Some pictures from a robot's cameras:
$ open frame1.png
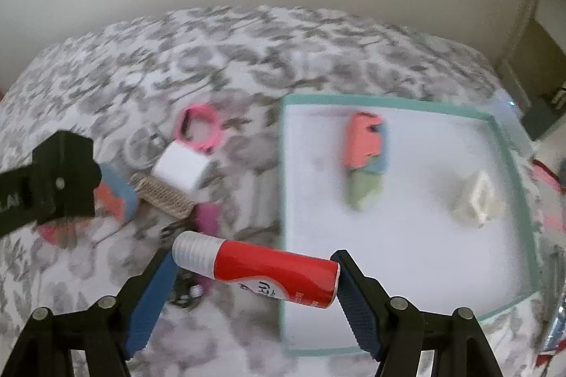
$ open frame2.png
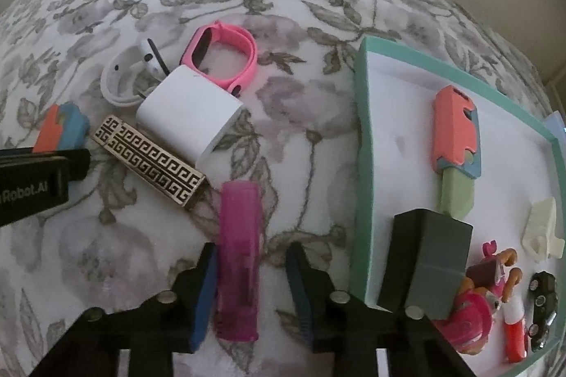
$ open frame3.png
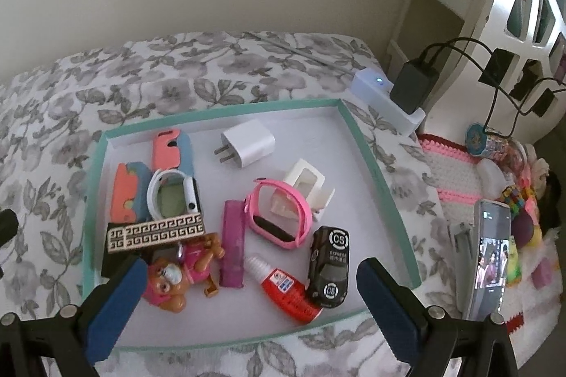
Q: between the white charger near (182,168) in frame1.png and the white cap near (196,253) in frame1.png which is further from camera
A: The white charger.
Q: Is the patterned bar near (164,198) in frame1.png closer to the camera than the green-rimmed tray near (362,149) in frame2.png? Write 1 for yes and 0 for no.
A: 0
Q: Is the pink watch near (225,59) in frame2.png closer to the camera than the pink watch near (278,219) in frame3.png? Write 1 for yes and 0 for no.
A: 1
